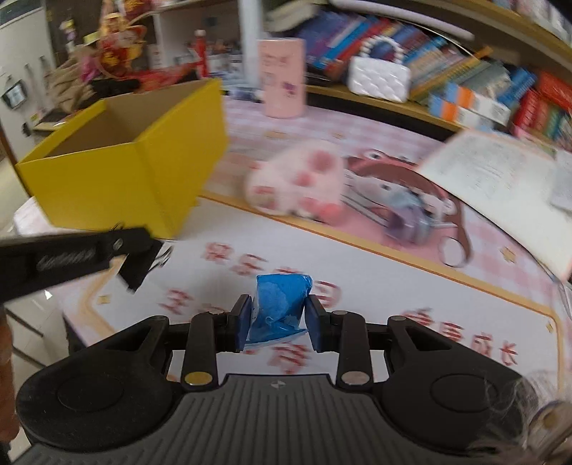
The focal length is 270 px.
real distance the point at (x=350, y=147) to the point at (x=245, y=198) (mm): 201
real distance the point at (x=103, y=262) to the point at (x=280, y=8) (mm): 645
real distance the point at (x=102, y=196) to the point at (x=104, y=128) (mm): 238
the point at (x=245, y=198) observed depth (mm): 311
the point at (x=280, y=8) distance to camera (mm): 445
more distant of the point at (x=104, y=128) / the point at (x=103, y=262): point at (x=104, y=128)
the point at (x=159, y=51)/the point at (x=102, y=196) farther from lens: point at (x=159, y=51)
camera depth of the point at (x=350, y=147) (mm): 396
